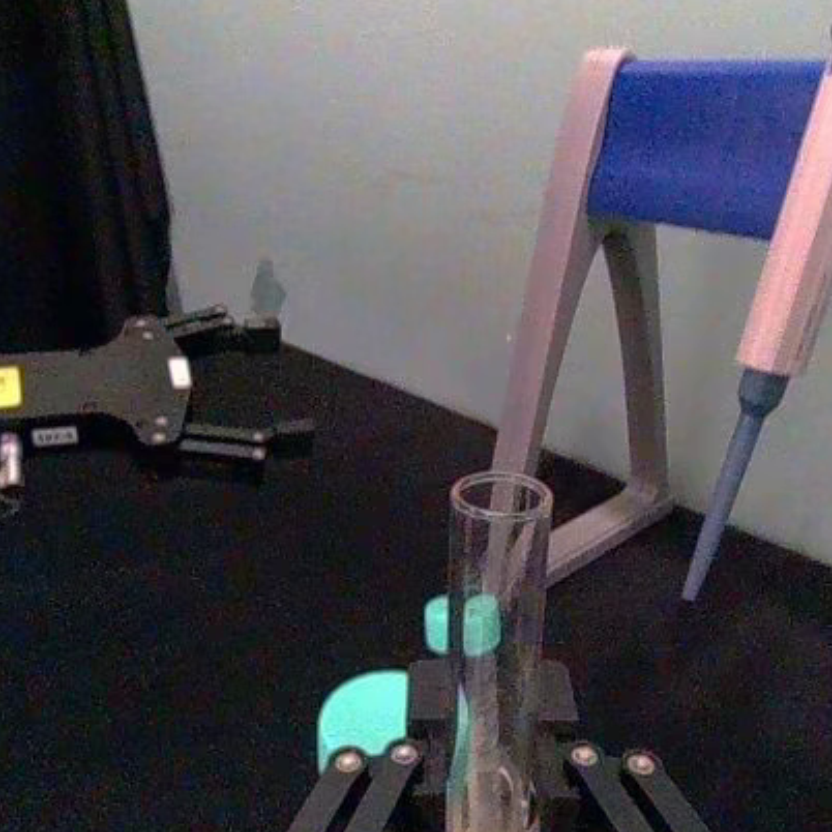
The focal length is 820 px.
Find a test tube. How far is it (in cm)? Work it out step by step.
Location: (489, 773)
Opposite edges: (449, 658), (536, 664)
Size in pixels = sqrt((536 - 449)^2 + (664 - 658)^2) = 87 px
True size ≈ 1.5 cm
Distance = focal length * true size / size in pixels = 820 * 1.5 / 87 = 14.1 cm
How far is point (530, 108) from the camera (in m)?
0.539
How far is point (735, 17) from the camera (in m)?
0.424
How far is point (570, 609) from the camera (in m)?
0.436
